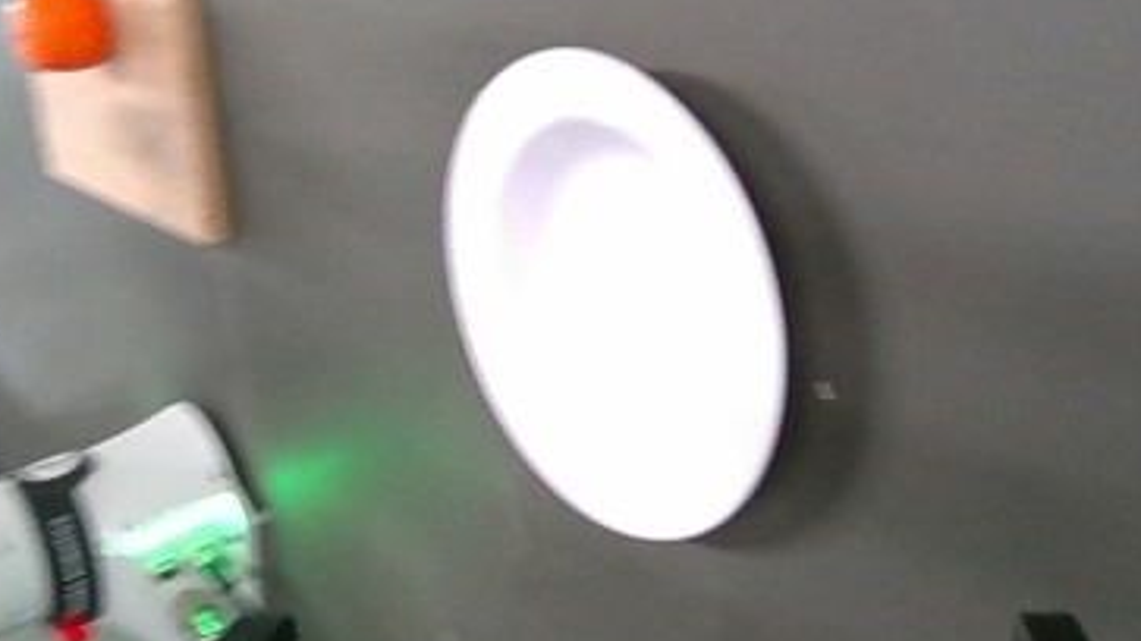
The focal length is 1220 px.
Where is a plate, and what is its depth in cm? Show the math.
Pixel: (611, 268)
Edge pixels: (522, 62), (709, 529)
Apparent size = sqrt((709 - 522)**2 + (529 - 62)**2) = 503 px
Real size ~ 21.6 cm
Depth = focal length * real size / apparent size = 1220 * 21.6 / 503 = 52.4 cm
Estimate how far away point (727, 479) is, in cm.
49.5
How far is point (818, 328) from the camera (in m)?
0.488
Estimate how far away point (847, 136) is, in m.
0.456
